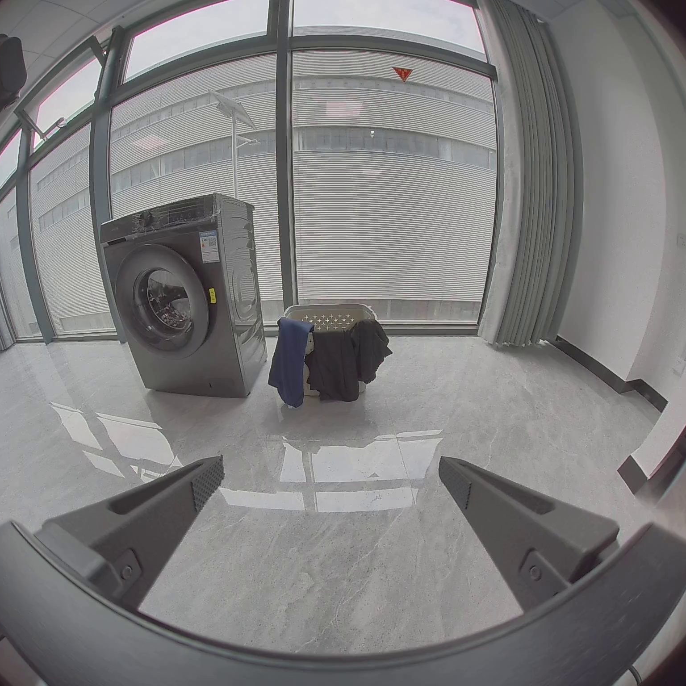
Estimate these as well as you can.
Could the gripper sweep through the whole left half of the photo and hit the machine at 180,261? Answer in JSON.
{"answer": "yes"}

Poking the machine at 180,261 so it moves away from the image's vertical centre line: left or right side? Answer in JSON.
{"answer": "right"}

